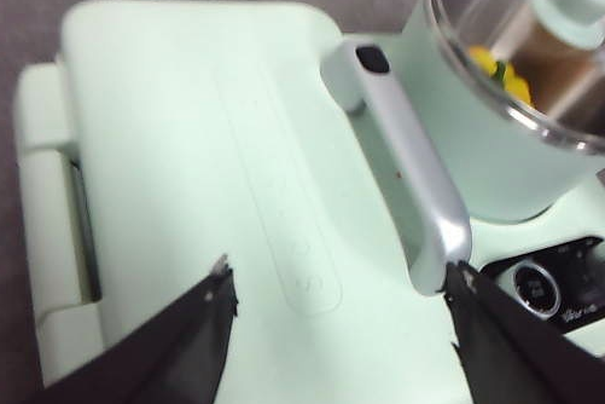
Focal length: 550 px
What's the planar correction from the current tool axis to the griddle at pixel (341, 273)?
2 millimeters left, then 72 millimeters down.
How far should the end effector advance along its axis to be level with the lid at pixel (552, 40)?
~216 millimeters.
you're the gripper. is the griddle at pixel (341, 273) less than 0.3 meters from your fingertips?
Yes.
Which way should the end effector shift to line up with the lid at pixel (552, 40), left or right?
Right.
